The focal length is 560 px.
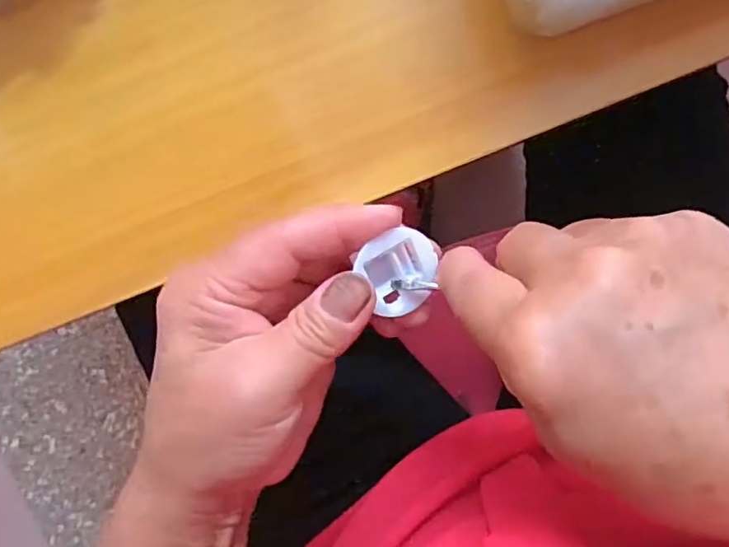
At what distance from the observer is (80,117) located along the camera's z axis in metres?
0.265

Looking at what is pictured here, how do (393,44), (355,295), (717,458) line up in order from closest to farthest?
(717,458), (355,295), (393,44)

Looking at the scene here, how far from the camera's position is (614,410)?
0.130 m

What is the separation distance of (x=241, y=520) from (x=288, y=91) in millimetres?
182

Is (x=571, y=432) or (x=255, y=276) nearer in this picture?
(x=571, y=432)

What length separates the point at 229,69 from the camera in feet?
0.846

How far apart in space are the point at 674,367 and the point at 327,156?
0.169 m

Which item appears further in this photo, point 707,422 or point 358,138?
point 358,138

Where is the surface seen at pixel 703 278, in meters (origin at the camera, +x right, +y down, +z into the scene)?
(0.087, 0.001, 0.139)

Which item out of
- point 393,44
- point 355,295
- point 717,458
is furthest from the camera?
point 393,44

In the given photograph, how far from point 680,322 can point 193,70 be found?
0.224 metres

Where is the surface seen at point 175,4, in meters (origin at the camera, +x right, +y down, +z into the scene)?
(-0.084, -0.121, 0.259)

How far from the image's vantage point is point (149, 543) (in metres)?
0.213

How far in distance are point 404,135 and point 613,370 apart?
0.152 m

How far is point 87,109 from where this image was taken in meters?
0.264

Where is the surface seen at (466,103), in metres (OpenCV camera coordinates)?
(0.046, -0.077, 0.251)

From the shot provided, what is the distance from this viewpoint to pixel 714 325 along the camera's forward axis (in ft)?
0.431

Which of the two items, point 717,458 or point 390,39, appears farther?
point 390,39

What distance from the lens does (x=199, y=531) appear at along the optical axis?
21.3 centimetres

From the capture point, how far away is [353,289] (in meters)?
0.189

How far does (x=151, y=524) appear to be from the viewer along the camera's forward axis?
21.0 centimetres

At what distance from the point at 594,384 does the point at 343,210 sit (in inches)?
3.97
